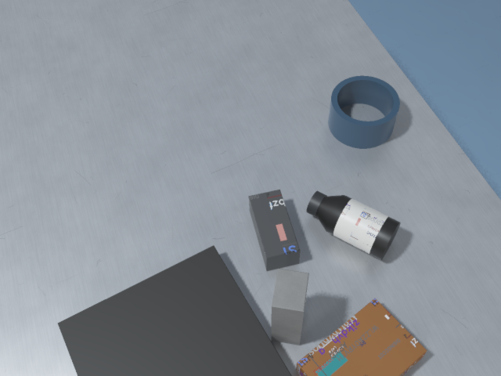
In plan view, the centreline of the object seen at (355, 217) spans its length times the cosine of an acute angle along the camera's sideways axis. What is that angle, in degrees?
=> 33°
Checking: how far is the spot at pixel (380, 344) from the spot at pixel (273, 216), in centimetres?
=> 19.0cm
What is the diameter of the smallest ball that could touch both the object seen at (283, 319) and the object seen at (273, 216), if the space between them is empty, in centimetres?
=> 4.6cm
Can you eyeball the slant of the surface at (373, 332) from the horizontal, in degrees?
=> 0°
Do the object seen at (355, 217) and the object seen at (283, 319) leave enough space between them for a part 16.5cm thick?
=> nope
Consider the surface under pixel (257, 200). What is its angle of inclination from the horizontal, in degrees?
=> 0°
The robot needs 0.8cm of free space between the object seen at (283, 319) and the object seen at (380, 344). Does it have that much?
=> yep
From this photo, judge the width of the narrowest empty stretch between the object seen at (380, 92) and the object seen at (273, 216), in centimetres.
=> 13.4cm
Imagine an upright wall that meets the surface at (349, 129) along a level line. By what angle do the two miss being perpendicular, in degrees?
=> 90°
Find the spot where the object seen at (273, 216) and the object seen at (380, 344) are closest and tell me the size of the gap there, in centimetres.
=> 9.3cm
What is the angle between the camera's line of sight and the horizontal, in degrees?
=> 56°
